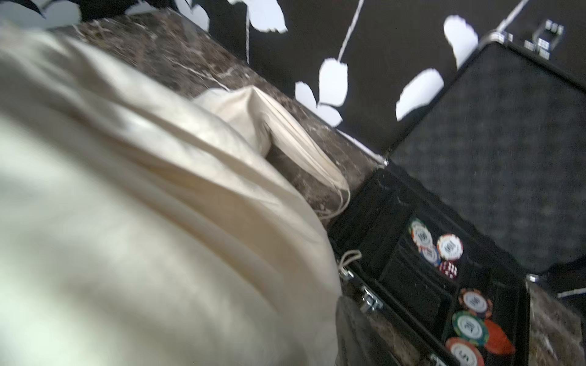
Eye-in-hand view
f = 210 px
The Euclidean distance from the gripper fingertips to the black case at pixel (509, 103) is 14.5 in.
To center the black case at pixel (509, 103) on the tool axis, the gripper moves 11.2 in right and 2.4 in up.
